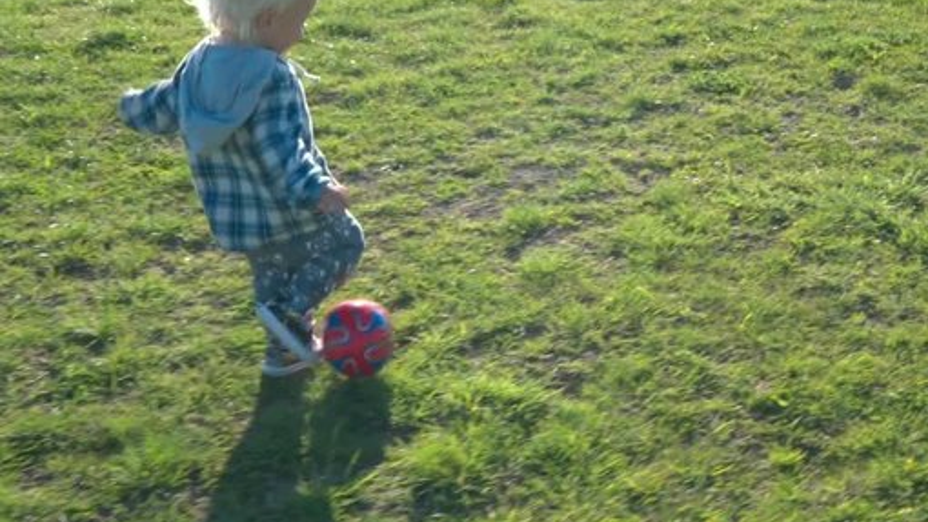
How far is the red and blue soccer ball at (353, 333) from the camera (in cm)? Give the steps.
Endpoints: (357, 299), (357, 377)
Physical span ≈ 26.9 cm
Span in the image = 377 - 299 = 78 px
Focal length ≈ 1180 px
Distance = focal length * physical span / span in the image = 1180 * 26.9 / 78 = 406.9 cm
